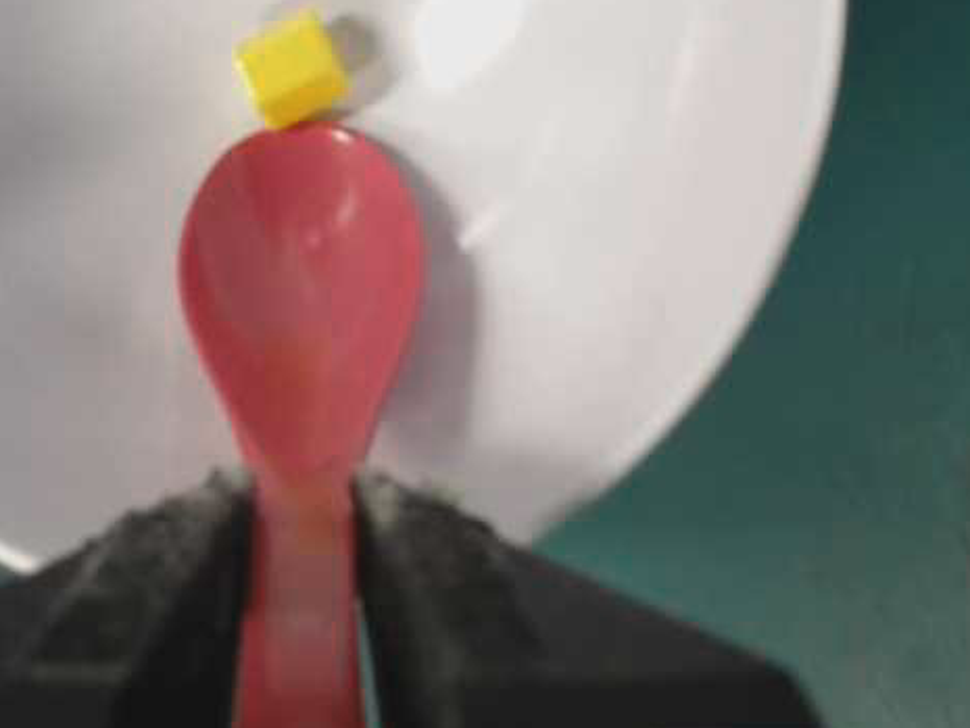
For my lab report, what is the width of the block (centimeters)? Digits only.
Answer: 1.4
camera to the block distance pls
In centimeters, please. Digits only.
Answer: 20.2
